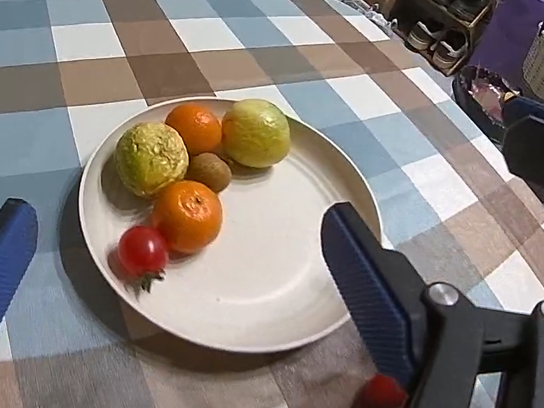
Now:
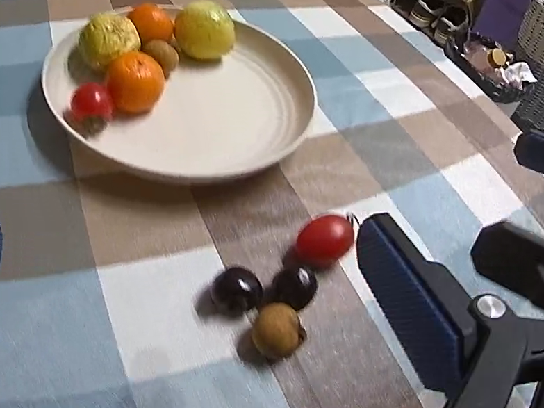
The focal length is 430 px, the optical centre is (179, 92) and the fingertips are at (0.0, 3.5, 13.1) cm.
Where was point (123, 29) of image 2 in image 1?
[171, 148]
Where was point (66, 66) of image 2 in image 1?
[100, 186]
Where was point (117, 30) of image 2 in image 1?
[164, 151]
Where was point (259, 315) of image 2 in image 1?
out of view
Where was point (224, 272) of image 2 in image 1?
out of view
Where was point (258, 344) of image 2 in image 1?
out of view
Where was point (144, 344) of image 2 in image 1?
out of view
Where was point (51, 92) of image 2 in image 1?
[87, 221]
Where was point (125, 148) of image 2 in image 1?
[184, 298]
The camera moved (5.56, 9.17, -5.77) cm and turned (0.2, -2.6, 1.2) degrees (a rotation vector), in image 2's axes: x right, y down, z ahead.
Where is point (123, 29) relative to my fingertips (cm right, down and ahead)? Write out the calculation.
In image 1: (171, 148)
Lens distortion: small
Without the rotation = (171, 148) rotated by (-0.2, 2.6, -1.2) degrees = (192, 149)
Parallax in y = 149 - 29 = 120 px
Pixels from centre = 149 - 92 = 57 px
Depth = (focal length * move down - pixels from centre * move ahead) / parallax = (430 * 9.17 - 57 * (-5.77)) / 120 = (3943.1 - (-328.89)) / 120 = 4271.99 / 120 = 35.6 cm
Right of the camera = (x - centre x) * depth / focal length = (123 - 179) * 35.6 / 430 = -4.6 cm
Down from the camera = (y - centre y) * depth / focal length = (29 - 92) * 35.6 / 430 = -5.2 cm
Offset = (right, down, depth) - fingertips = (-4.6, -5.2, 35.6) - (0.0, 3.5, 13.1) = (-4.6, -8.7, 22.5) cm
Would closing now pinch that exact spot? no
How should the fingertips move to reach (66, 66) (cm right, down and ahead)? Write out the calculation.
In image 1: (100, 186)
Lens distortion: small
Without the rotation = (100, 186) rotated by (-0.2, 2.6, -1.2) degrees = (122, 188)
Parallax in y = 188 - 66 = 122 px
Pixels from centre = 188 - 92 = 96 px
Depth = (focal length * move down - pixels from centre * move ahead) / parallax = (430 * 9.17 - 96 * (-5.77)) / 122 = (3943.1 - (-553.92)) / 122 = 4497.02 / 122 = 36.9 cm
Right of the camera: about -10.0 cm
Down from the camera: about -2.3 cm
Offset = (right, down, depth) - fingertips = (-10.0, -2.3, 36.9) - (0.0, 3.5, 13.1) = (-10.0, -5.8, 23.8) cm
Would closing now pinch that exact spot? no
